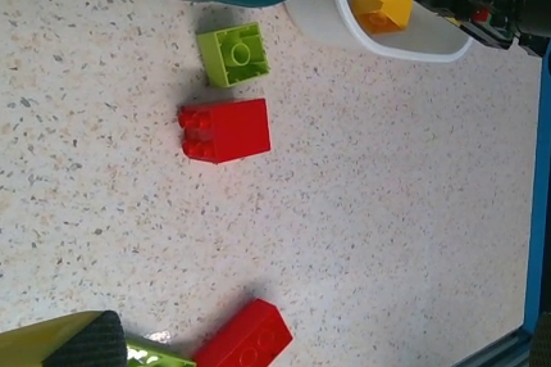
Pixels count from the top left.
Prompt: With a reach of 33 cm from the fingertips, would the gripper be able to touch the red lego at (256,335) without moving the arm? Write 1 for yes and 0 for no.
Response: 1

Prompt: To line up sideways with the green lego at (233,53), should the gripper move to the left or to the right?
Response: left

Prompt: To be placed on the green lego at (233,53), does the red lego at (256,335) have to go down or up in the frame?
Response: up

